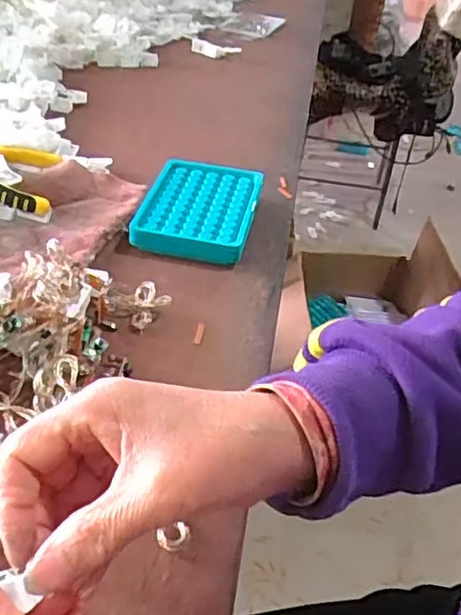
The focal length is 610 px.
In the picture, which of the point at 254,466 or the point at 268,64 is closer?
the point at 254,466

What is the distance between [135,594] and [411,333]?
0.593 feet

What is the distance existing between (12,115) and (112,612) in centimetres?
55.6

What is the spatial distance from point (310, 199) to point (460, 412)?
6.041ft

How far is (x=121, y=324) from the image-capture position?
0.45m

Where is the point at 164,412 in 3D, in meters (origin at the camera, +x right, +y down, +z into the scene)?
(-0.025, 0.040, 0.236)

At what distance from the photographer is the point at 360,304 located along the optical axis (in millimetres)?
1569

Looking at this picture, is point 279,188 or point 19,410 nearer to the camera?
point 19,410

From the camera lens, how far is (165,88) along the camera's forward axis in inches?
32.28

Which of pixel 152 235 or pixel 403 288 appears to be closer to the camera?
pixel 152 235

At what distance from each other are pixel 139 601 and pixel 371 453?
0.13 meters

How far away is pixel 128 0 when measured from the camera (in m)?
1.01

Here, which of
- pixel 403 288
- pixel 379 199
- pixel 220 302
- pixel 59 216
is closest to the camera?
pixel 220 302

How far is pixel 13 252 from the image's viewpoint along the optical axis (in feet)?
1.56

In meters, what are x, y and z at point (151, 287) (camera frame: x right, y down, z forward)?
(-0.061, -0.015, 0.466)

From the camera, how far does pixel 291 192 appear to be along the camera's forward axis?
63.0 cm

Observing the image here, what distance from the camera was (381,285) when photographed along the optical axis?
1.57 m

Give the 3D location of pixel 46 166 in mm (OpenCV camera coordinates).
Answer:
(-176, -135, 576)

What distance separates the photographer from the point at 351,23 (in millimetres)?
2344

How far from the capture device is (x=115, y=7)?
97.0 cm

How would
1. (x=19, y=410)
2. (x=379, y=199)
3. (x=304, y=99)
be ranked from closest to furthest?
(x=19, y=410)
(x=304, y=99)
(x=379, y=199)

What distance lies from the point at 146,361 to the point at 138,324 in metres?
0.03

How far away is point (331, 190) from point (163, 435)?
191.7 centimetres
